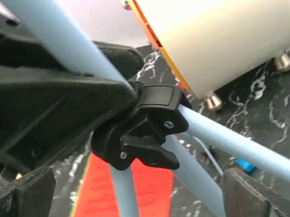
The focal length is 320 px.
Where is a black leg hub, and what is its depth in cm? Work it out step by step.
Location: (142, 134)
Edge pixels: (102, 124), (182, 131)
Size in the image = √((182 - 102)² + (131 - 124)²) = 80 px
Physical size ≈ 4.5 cm
Distance = focal length · physical size / size in the image = 320 · 4.5 / 80 = 18.0 cm
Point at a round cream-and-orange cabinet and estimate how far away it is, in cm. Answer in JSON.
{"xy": [208, 24], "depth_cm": 40.4}
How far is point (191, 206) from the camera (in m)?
0.460
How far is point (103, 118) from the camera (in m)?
0.167
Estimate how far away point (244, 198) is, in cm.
10.9
